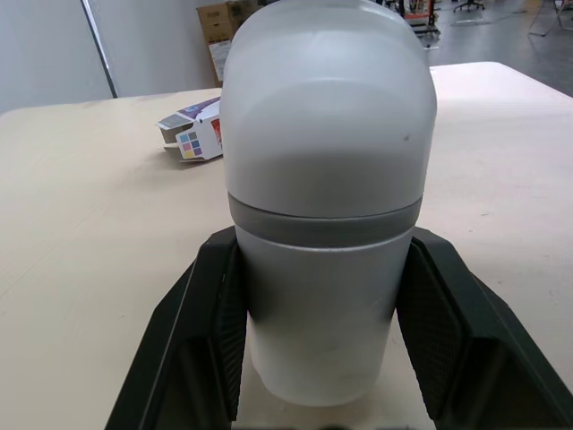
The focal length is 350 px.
[request] Along the viewing direction, how far away is the surface at (134, 366)? In metres, please.
[reply] 0.060
[request] Along the viewing direction, how far away is the surface at (257, 325)? In metres, please.
[reply] 0.086
[request] Camera distance of the surface at (360, 348)? In metres, please.
[reply] 0.083
[request] Which object lies further away from the lens, the surface at (197, 158) or the surface at (371, 351)?
[reply] surface at (197, 158)
[request] Please determine how far apart the surface at (371, 351) and the surface at (340, 324) are. In metres, please.
[reply] 0.017
